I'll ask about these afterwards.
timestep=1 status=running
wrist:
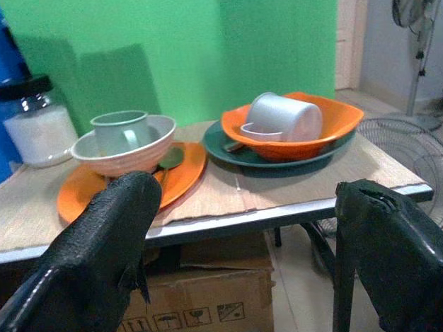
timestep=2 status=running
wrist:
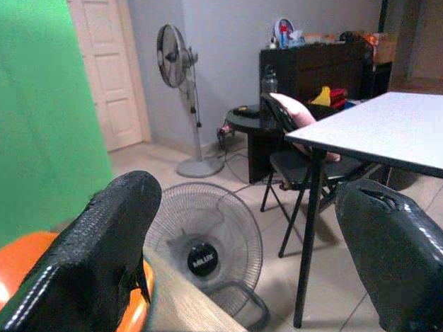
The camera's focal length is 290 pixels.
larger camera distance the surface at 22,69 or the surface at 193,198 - the surface at 193,198
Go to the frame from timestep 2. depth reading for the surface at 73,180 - 16.4 inches
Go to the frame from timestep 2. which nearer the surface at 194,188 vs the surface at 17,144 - the surface at 17,144
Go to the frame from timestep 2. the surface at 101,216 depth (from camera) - 2.7 inches
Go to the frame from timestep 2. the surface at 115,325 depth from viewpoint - 2.8 inches
